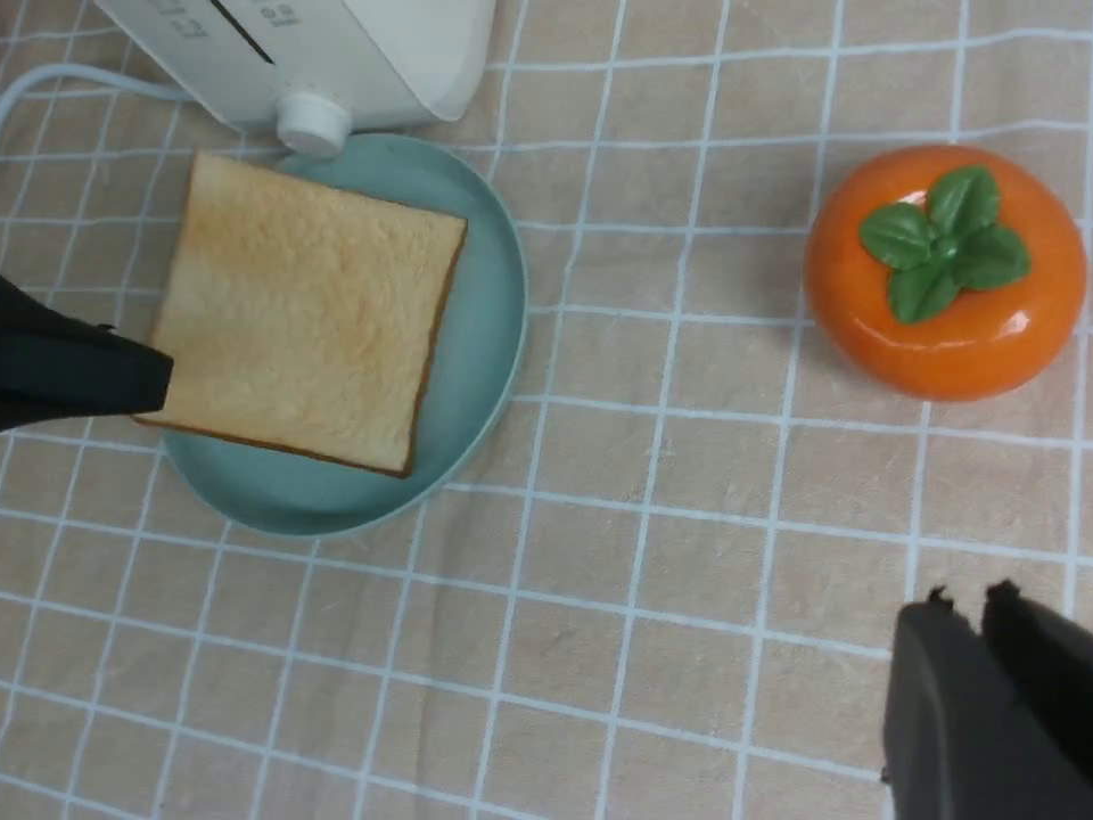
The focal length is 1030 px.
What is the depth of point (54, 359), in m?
0.331
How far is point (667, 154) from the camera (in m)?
0.452
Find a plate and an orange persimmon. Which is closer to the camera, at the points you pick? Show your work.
Plate: pixel (284, 493), depth ≈ 46.2 cm
Orange persimmon: pixel (952, 320), depth ≈ 32.9 cm
Depths: 32.9 < 46.2
Closer: orange persimmon
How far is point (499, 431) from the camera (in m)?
0.441
